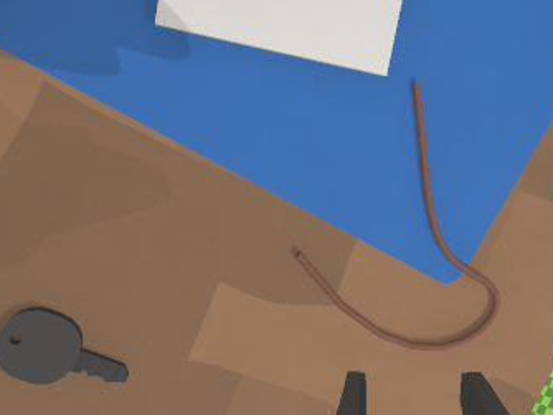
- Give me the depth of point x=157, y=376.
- 24.4 centimeters or so.
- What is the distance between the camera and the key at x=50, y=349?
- It's 23.4 centimeters away.
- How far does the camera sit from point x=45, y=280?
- Somewhere near 23.2 centimeters.
